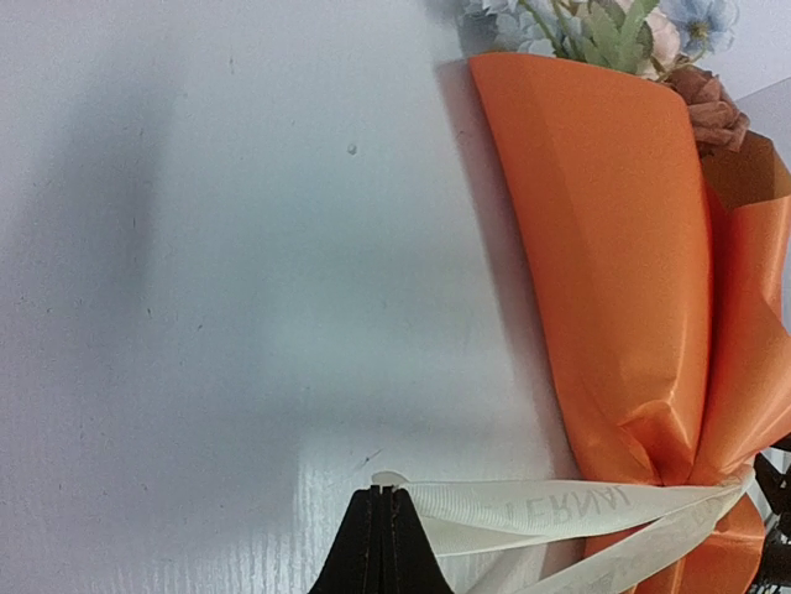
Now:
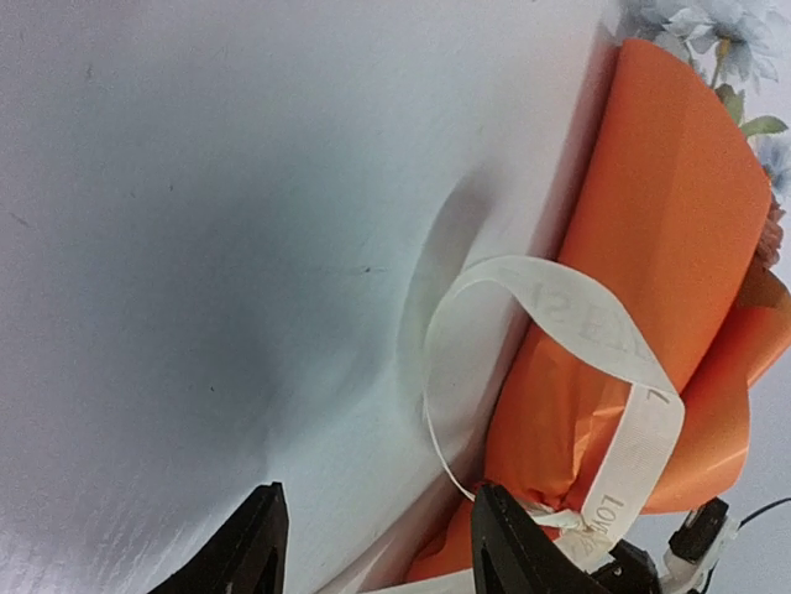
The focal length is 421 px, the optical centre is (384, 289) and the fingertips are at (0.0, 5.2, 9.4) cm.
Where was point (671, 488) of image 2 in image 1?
[752, 435]
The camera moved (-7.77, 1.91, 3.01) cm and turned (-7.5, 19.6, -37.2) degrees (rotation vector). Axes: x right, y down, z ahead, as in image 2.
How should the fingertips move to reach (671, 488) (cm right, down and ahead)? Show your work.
Match in image 1: (752, 435)
Lens distortion: too large to triangulate
Estimated depth ≈ 13.6 cm
Right of the camera ≈ 12.2 cm
Down from the camera ≈ 8.4 cm
Offset = (right, down, depth) − fingertips = (12.2, 8.4, 13.6) − (0.0, 5.2, 9.4) = (12.2, 3.2, 4.2) cm
If I closed now, would that point be between the fingertips? no
